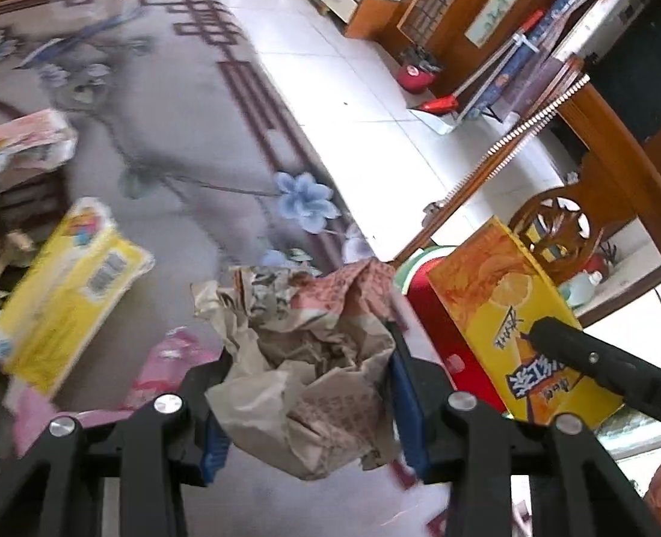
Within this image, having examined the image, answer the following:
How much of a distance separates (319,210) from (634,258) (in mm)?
1809

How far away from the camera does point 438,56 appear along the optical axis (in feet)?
6.699

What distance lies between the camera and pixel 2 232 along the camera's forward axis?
7.61 inches

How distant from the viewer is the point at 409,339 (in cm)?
29.6

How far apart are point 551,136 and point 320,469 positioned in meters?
3.626

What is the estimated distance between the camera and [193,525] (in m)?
0.172

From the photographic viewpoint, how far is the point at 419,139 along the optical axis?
185.0 cm

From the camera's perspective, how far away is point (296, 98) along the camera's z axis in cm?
160.9

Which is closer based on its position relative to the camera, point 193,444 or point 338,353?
point 193,444

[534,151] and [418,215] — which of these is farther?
[534,151]

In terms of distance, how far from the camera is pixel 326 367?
0.094 m

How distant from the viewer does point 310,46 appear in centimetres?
192.0

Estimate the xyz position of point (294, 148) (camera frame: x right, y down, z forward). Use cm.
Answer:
(-3.5, -11.7, 34.7)

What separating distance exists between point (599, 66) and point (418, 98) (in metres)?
2.243

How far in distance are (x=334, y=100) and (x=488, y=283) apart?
5.735ft

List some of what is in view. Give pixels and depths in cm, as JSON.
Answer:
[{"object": "crumpled paper wad", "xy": [314, 373], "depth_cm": 9.1}]

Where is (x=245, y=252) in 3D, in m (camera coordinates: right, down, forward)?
(-0.064, -0.012, 0.275)

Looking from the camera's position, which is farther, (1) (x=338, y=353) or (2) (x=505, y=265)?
(2) (x=505, y=265)
